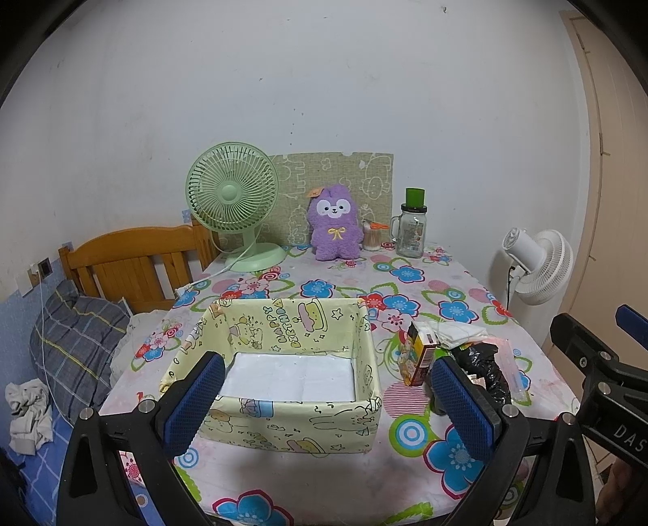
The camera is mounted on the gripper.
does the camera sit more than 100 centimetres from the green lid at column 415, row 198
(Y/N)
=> N
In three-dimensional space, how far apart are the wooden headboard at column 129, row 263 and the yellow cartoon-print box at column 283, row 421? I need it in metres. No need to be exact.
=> approximately 0.93 metres
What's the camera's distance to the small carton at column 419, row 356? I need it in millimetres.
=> approximately 261 millimetres
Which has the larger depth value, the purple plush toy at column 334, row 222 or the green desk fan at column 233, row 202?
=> the purple plush toy
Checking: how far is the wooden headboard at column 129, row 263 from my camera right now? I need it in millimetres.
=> approximately 735 millimetres
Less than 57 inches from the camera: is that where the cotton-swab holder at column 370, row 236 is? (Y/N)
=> Y
